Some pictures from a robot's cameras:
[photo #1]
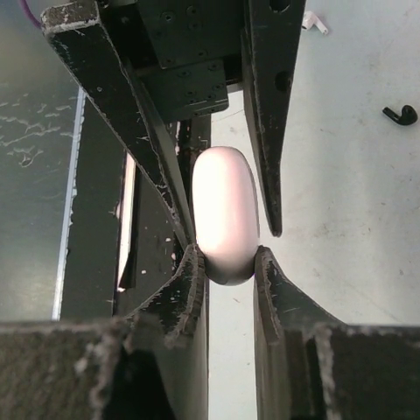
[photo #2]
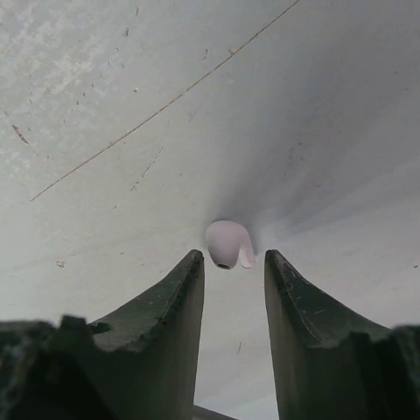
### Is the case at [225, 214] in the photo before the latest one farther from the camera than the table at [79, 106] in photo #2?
Yep

